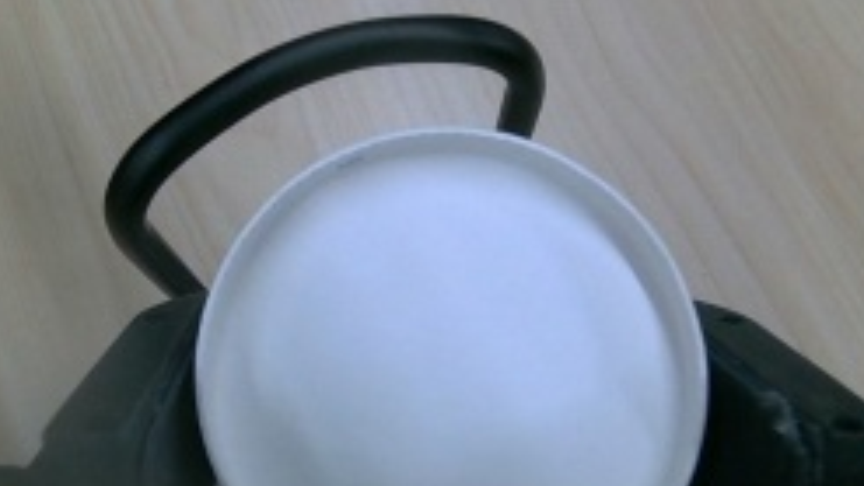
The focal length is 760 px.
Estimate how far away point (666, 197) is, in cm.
23.1
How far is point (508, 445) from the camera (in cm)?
7.5
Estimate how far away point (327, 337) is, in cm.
7.7
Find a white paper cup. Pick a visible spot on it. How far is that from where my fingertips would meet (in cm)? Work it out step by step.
Where the fingertips would meet: at (426, 344), depth ≈ 11.2 cm
White paper cup: at (452, 361), depth ≈ 7.6 cm
Ahead = object depth - fingertip depth = 7.6 - 11.2 = -3.6 cm
Right of the fingertips ≈ 0.0 cm
Down from the fingertips ≈ 0.0 cm
Total distance = √(ahead² + right² + down²) = √((-3.6)² + 0.0² + 0.0²) = 3.6 cm
